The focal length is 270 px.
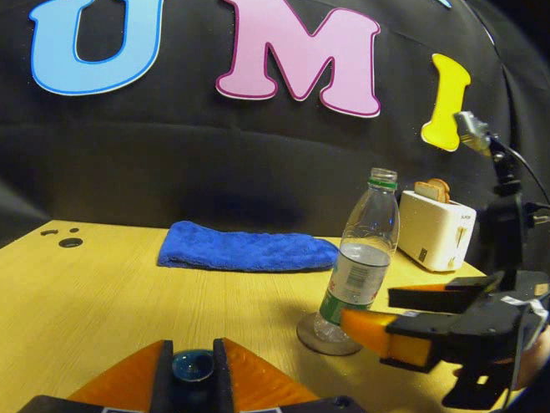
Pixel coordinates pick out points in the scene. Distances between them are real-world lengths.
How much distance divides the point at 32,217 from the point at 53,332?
1.638 feet

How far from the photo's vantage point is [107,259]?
40.3 centimetres

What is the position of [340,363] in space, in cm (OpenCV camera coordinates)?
(9.2, 19.4, 25.1)

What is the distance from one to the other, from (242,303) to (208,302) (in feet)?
0.16

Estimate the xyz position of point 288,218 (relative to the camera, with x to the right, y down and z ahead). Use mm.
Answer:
(32, 32, 624)

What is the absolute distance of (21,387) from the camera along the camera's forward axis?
3.82 inches

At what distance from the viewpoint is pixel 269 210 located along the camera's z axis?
60.5cm

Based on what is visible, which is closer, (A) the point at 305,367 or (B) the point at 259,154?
(A) the point at 305,367

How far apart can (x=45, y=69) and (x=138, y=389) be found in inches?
24.56

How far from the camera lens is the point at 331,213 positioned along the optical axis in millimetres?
640

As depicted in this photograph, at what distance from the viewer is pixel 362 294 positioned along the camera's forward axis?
9.95 inches

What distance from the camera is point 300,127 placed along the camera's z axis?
534mm

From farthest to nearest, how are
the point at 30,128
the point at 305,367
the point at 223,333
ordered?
the point at 30,128, the point at 223,333, the point at 305,367

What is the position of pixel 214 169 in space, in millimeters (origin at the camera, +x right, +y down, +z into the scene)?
(-124, -89, 536)

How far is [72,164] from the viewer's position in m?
0.45

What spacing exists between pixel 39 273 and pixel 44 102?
412 millimetres

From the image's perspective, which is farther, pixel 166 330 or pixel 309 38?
pixel 309 38

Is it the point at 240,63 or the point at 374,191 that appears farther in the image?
the point at 240,63

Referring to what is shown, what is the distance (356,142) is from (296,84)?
193 millimetres

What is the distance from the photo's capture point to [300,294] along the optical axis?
0.40 m

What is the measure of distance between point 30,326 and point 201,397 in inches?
10.85

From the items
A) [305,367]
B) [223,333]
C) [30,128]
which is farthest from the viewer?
[30,128]

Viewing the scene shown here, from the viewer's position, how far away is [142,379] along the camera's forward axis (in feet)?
0.25
